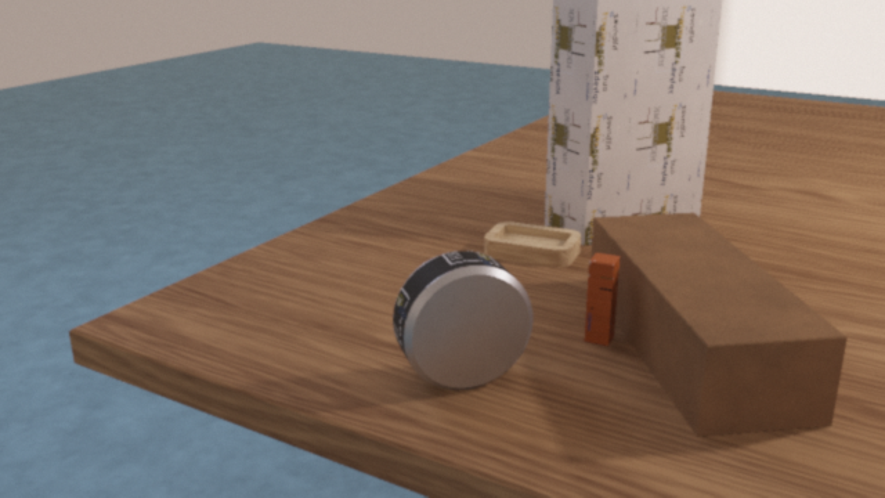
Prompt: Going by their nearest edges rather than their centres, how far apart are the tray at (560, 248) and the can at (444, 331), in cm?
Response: 17.3

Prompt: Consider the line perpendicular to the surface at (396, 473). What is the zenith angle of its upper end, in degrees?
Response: 90

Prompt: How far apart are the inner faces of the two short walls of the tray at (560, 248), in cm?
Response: 6.3

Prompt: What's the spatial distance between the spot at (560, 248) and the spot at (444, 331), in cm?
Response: 24.0

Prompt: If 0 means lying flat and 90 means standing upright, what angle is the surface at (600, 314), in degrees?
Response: 90

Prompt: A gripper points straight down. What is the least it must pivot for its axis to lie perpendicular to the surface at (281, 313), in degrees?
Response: 0

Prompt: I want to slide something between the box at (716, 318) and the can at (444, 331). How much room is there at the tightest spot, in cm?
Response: 8.0

